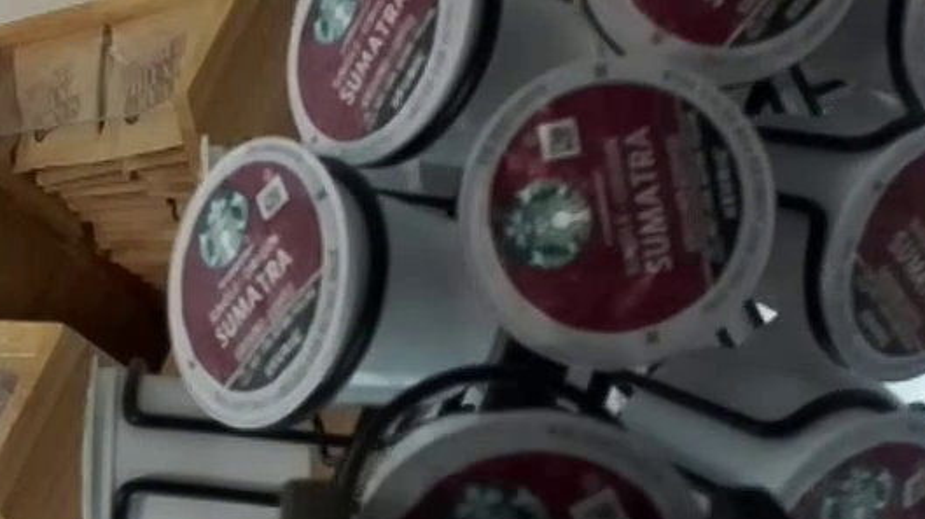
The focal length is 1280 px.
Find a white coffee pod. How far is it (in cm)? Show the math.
Location: (618, 203)
Edges: (459, 213), (771, 213)
Size in pixels = 771 - 459 = 312 px
Physical size ~ 4.9 cm
Distance from the camera = focal length * physical size / size in pixels = 1280 * 4.9 / 312 = 20.1 cm
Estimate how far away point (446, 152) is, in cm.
23.4
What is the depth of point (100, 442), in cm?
26.3
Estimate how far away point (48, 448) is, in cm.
38.0
